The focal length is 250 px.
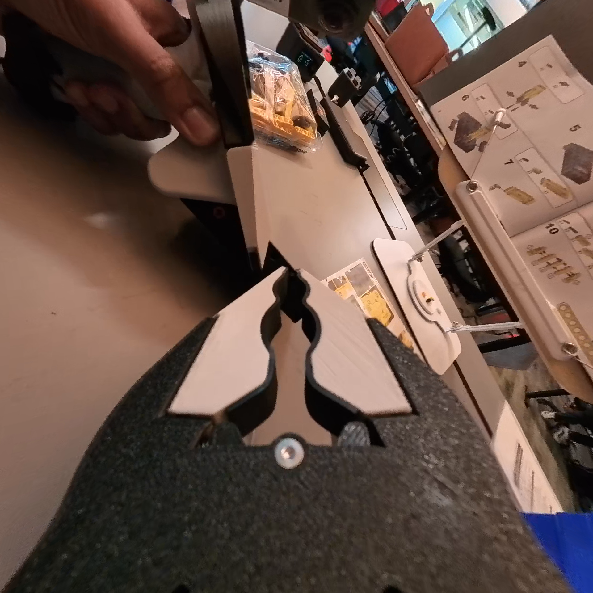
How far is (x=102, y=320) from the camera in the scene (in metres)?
0.131

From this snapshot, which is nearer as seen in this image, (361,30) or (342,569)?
(342,569)

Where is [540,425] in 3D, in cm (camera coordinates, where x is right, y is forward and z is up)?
(314.3, 321.1, -166.8)

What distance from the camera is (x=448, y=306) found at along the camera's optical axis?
1.678 ft

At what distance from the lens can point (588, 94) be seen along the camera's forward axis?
25.1 cm

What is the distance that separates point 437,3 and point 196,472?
272.79 inches

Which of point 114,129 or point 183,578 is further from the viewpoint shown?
point 114,129

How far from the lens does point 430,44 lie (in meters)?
1.626

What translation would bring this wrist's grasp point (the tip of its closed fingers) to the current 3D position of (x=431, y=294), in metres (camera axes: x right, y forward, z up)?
(0.241, 0.290, -0.011)

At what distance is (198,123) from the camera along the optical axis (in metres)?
0.122

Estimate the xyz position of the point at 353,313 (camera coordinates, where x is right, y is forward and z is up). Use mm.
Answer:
(23, 99, -7)

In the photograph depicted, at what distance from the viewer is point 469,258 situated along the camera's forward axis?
79.00 inches

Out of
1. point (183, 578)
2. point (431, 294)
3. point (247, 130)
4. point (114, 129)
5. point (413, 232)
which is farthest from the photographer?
point (413, 232)

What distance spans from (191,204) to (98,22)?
0.078 meters

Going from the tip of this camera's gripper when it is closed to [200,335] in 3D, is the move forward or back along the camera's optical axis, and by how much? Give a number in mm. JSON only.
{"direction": "back", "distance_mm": 65}

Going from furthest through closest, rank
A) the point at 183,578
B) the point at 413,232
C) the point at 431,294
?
the point at 413,232 > the point at 431,294 > the point at 183,578

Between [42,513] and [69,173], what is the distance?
0.555 ft

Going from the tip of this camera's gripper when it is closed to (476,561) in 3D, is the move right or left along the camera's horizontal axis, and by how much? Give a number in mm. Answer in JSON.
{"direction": "right", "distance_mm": 28}

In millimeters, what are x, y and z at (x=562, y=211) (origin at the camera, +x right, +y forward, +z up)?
(271, 254, 86)

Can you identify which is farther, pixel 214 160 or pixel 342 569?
pixel 214 160

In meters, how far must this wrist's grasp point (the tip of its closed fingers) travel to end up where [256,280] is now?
0.028

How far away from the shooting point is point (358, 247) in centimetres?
35.6

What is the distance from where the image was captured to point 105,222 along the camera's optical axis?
151mm

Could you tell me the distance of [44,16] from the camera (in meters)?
0.108

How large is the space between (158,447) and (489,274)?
7.859ft

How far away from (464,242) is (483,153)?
2174mm

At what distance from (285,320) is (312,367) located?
0.138m
